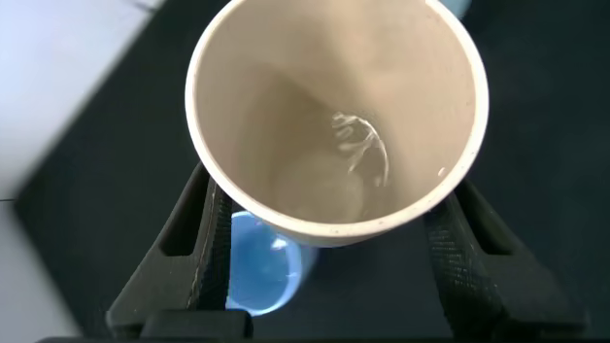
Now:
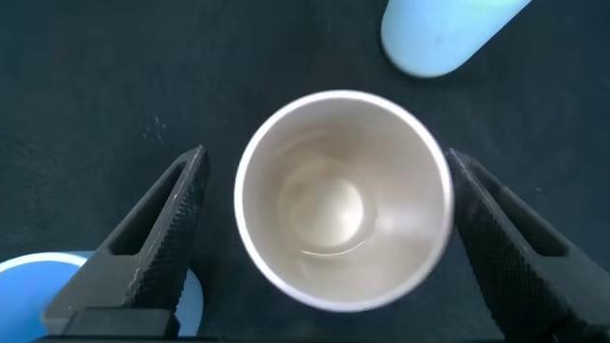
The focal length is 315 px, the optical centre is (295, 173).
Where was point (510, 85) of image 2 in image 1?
[503, 26]
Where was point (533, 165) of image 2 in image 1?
[534, 88]
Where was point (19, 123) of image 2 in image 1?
[178, 157]
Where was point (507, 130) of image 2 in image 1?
[505, 66]
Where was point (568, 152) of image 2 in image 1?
[566, 67]
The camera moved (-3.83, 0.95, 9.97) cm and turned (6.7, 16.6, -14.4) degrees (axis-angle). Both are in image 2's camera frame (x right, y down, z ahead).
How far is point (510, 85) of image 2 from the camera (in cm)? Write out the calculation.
Match in image 1: (503, 26)
Lens distortion: small
Without the rotation = (503, 26) rotated by (-6.7, -16.6, 14.4) degrees = (406, 121)
Disparity in x = 406 − 510 = -104 px
Pixels from centre = 406 − 295 = 111 px
Depth = (focal length × move right − pixels from centre × move ahead) ÷ disparity = (315 × (-3.83) − 111 × 9.97) ÷ (-104) = (-1206.45 − 1106.67) ÷ (-104) = -2313.12 ÷ (-104) = 22.2 cm
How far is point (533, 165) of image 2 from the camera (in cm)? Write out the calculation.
Match in image 1: (534, 88)
Lens distortion: small
Without the rotation = (534, 88) rotated by (-6.7, -16.6, 14.4) degrees = (419, 177)
Disparity in x = 419 − 533 = -114 px
Pixels from centre = 419 − 295 = 124 px
Depth = (focal length × move right − pixels from centre × move ahead) ÷ disparity = (315 × (-3.83) − 124 × 9.97) ÷ (-114) = (-1206.45 − 1236.28) ÷ (-114) = -2442.73 ÷ (-114) = 21.4 cm
